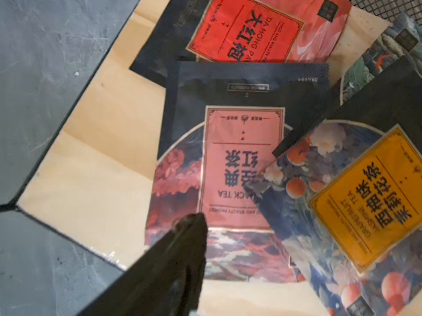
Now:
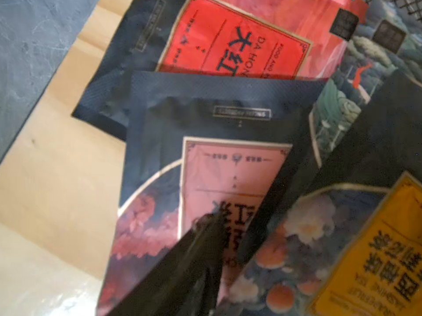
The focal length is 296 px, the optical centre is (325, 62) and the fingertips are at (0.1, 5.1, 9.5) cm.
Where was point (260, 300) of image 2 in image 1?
[282, 184]
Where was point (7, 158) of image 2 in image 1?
[82, 99]
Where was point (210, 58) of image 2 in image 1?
[232, 31]
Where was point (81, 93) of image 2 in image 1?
[137, 53]
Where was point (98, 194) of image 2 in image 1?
[150, 122]
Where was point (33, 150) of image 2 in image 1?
[103, 91]
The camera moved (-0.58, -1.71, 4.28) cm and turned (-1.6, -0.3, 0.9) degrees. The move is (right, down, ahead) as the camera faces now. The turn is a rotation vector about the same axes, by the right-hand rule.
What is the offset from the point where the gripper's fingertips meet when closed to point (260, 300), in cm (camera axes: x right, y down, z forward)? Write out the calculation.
Same point in image 1: (282, 184)
Lens distortion: small
With the camera's turn undone = (282, 184) rotated by (1.6, 0.3, -0.9) degrees = (286, 175)
Shift in y = 175 - 300 = -125 px
Pixels from centre = 175 - 62 = 113 px
Depth = (focal length × move down - pixels from centre × move ahead) / shift = (296 × (-1.71) - 113 × 4.28) / (-125) = (-506.16 - 483.64) / (-125) = -989.8 / (-125) = 7.9 cm
Right of the camera ≈ -1.7 cm
Down from the camera ≈ 5.9 cm
From the fingertips = (right, down, depth) - fingertips = (-1.7, 5.9, 7.9) - (0.1, 5.1, 9.5) = (-1.8, 0.8, -1.6) cm
Would closing now pinch that exact spot? yes
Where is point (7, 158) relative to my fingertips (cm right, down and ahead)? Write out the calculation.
Same point in image 1: (82, 99)
Lens distortion: small
With the camera's turn undone = (82, 99) rotated by (1.6, 0.3, -0.9) degrees = (86, 94)
Shift in x = 86 - 7 = 79 px
Pixels from centre = 86 - 325 = -239 px
Depth = (focal length × move right - pixels from centre × move ahead) / shift = (296 × (-0.58) - (-239) × 4.28) / 79 = (-171.68 - (-1022.92)) / 79 = 851.24 / 79 = 10.8 cm
Right of the camera ≈ -11.7 cm
Down from the camera ≈ 3.2 cm
From the fingertips = (right, down, depth) - fingertips = (-11.7, 3.2, 10.8) - (0.1, 5.1, 9.5) = (-11.8, -1.9, 1.3) cm
Would closing now pinch that exact spot? no
